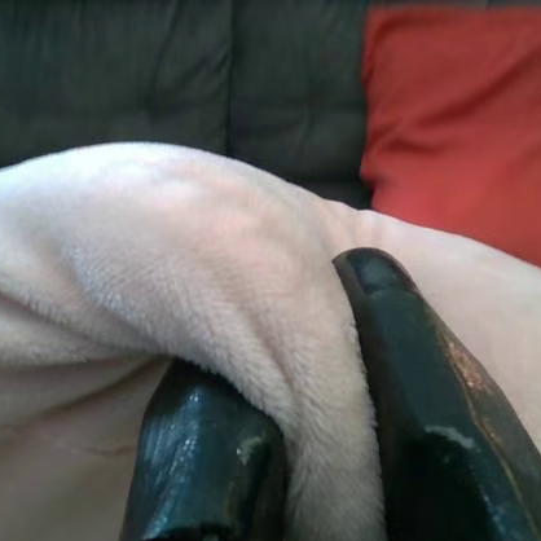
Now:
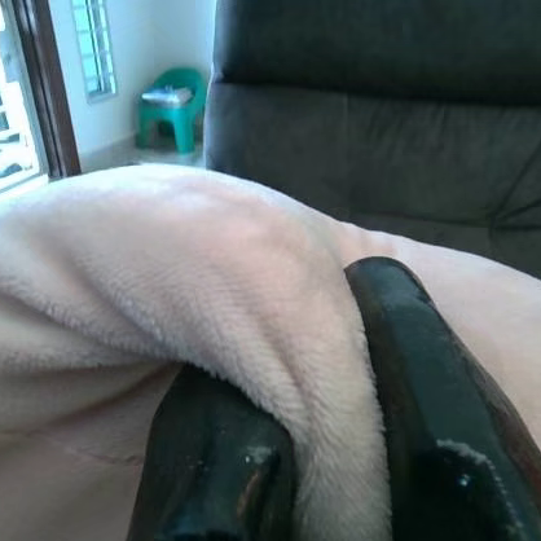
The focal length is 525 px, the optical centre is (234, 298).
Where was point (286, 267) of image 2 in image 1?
moved
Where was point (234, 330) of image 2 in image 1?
moved
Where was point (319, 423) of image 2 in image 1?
moved
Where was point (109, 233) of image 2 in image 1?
moved
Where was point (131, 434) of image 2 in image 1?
moved
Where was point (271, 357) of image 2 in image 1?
moved
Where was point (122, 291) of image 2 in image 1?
moved
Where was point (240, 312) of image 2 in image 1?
moved
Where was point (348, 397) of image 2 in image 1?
moved
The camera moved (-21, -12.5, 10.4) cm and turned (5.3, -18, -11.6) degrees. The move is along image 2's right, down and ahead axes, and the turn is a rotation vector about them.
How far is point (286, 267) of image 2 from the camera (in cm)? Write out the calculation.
Same point in image 1: it moved, so can't triangulate
Depth: about 6.4 cm
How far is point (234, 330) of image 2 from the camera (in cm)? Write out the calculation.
Same point in image 1: it moved, so can't triangulate
Depth: about 6.0 cm
